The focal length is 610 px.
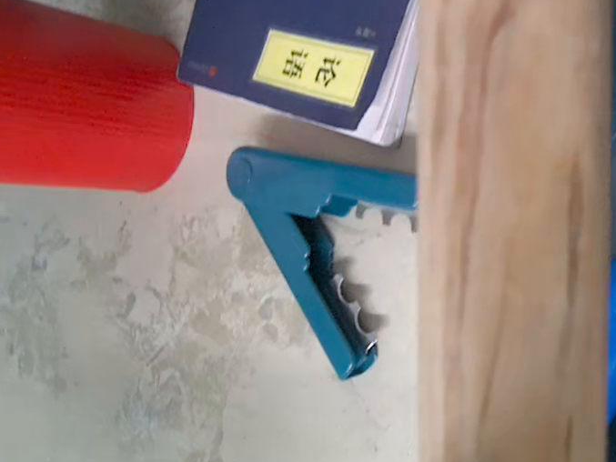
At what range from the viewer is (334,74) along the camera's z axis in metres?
0.350

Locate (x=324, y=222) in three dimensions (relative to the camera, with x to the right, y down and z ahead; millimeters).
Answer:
(13, -5, 383)

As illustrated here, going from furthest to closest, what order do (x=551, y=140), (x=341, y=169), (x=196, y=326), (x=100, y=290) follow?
1. (x=100, y=290)
2. (x=196, y=326)
3. (x=341, y=169)
4. (x=551, y=140)

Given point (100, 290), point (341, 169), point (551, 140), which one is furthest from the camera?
point (100, 290)

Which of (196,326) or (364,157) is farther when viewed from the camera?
(196,326)

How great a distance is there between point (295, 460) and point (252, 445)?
0.123 ft

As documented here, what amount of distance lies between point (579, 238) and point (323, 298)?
29.4 cm

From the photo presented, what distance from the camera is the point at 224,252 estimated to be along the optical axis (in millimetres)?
447

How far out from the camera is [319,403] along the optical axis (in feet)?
1.265

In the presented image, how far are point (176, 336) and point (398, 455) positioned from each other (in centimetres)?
19.7

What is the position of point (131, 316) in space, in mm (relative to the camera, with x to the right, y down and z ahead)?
(-117, 56, 518)

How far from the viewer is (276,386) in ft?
1.347

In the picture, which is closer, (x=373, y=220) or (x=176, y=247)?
(x=373, y=220)

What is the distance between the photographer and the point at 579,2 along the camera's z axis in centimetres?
6.5

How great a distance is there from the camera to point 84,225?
0.565 meters

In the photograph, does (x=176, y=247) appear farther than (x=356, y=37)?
Yes

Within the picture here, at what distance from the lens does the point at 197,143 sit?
469 millimetres

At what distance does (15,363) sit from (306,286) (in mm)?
363

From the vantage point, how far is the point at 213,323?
1.490ft

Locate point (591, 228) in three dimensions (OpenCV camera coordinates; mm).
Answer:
(34, 0, 68)

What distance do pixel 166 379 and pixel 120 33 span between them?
0.221 meters

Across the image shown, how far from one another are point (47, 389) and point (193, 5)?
315 mm

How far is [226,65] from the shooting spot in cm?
42.1
